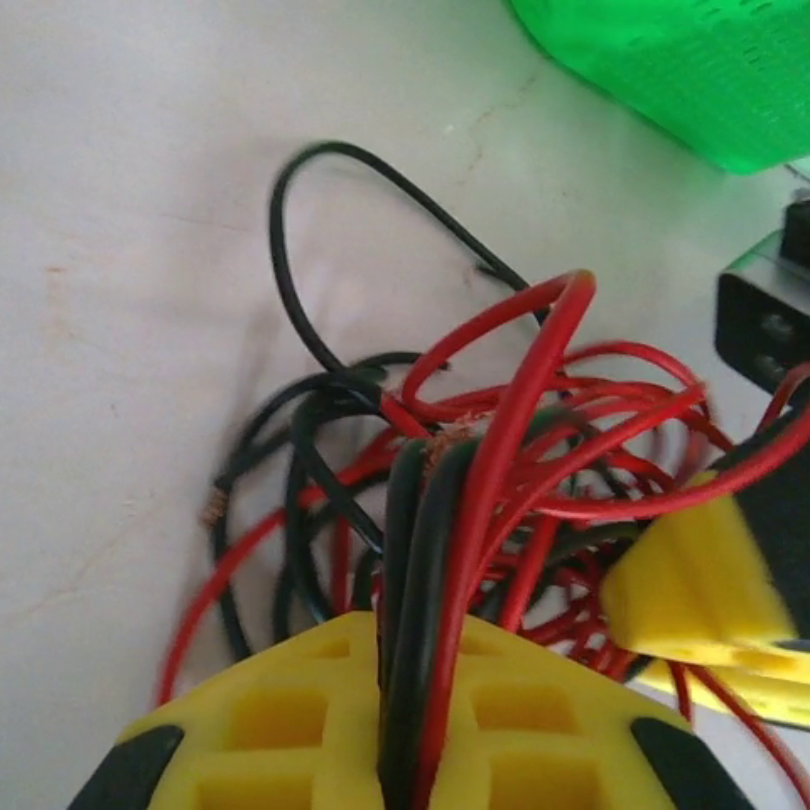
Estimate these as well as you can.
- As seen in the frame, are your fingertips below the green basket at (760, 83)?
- Yes.
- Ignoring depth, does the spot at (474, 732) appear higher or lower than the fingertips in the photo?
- Lower.
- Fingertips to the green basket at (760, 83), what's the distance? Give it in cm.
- ~27.2 cm.
